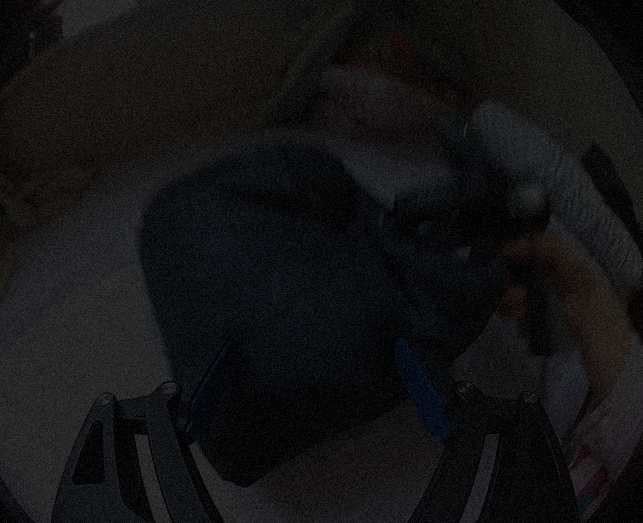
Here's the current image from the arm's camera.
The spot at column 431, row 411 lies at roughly 7.3 cm from the camera.
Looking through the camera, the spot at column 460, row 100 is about 53.5 cm away.
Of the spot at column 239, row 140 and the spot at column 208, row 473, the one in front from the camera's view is the spot at column 208, row 473.
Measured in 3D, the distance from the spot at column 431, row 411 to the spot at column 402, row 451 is 15.3 cm.
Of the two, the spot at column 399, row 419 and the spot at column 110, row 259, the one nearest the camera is the spot at column 399, row 419.
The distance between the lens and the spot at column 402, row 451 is 17.2 cm.
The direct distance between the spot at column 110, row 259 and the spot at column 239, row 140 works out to 44.0 cm.
